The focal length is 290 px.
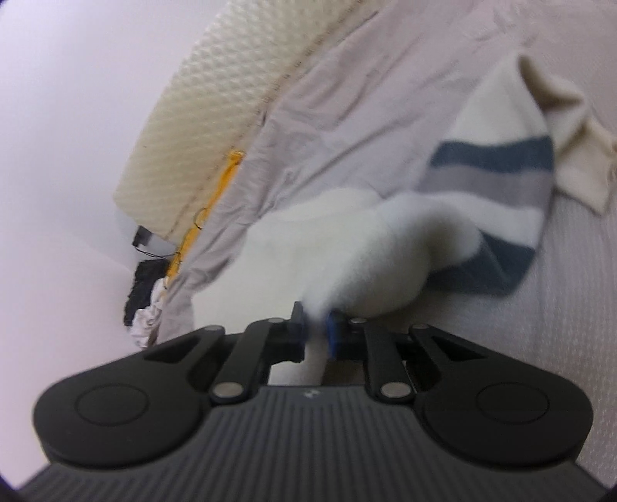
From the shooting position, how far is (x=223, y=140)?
1031mm

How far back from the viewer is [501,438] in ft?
0.11

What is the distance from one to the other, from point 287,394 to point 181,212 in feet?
4.24

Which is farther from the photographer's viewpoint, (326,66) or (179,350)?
(326,66)

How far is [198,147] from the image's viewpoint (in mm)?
1038

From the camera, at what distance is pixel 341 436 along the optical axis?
0.142 ft

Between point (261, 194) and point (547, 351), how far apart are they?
0.75 meters

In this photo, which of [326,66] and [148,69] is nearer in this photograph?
[326,66]

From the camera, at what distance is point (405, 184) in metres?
0.35

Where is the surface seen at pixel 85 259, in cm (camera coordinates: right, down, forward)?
(-138.5, 12.2, 131.5)

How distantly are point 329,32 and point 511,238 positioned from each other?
961 millimetres

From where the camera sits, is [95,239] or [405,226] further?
[95,239]

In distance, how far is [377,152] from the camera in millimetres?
452

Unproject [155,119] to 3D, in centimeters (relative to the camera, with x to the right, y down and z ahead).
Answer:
(-64.2, -48.5, 95.5)

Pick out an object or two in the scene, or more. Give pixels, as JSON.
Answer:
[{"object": "grey bedsheet", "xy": [559, 309]}]

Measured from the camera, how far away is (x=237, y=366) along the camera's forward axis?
6.6 centimetres

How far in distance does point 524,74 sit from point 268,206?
0.67 metres

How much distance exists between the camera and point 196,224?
1.06m
